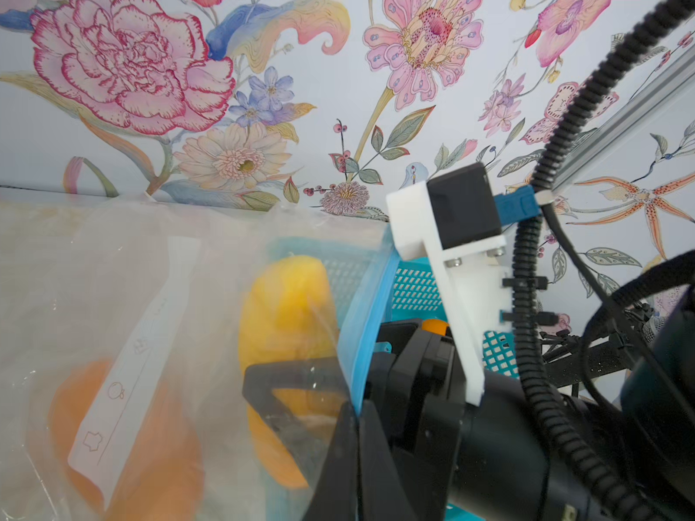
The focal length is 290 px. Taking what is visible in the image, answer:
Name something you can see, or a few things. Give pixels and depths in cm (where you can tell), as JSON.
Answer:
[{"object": "yellow mango", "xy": [283, 307]}, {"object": "orange fruit", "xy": [167, 445]}, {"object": "zip-top bag", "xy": [81, 278], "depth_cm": 30.7}]

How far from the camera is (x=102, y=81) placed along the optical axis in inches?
11.08

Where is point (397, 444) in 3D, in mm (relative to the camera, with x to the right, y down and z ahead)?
(19, 63, 108)

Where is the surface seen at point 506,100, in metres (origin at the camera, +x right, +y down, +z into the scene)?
(0.246, -0.232, 0.436)

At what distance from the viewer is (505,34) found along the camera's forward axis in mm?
353

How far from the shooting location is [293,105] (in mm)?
350

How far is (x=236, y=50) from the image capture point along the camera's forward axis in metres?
0.290

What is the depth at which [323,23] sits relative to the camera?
0.290 metres

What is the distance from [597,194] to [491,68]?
0.404 meters

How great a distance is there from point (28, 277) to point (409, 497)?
0.381 metres

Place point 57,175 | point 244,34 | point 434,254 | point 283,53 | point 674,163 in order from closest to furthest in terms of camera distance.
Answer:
point 434,254 → point 244,34 → point 283,53 → point 57,175 → point 674,163

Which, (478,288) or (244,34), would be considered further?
(244,34)

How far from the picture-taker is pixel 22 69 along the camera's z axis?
0.260 meters

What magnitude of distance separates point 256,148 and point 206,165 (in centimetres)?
6.7

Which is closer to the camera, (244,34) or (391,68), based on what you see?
(244,34)

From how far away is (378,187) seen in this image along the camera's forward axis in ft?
1.678

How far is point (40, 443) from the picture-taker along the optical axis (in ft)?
0.782

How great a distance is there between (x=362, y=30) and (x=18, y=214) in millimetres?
400
